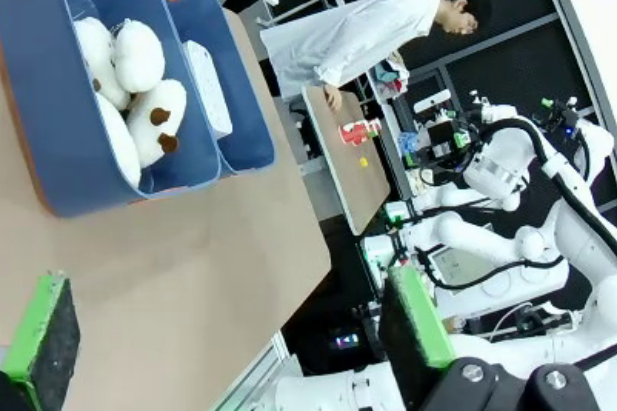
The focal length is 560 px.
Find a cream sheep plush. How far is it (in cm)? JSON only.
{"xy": [156, 119], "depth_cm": 54.7}
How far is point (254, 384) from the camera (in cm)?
96.5
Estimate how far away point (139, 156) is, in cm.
54.7
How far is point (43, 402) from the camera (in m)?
0.106
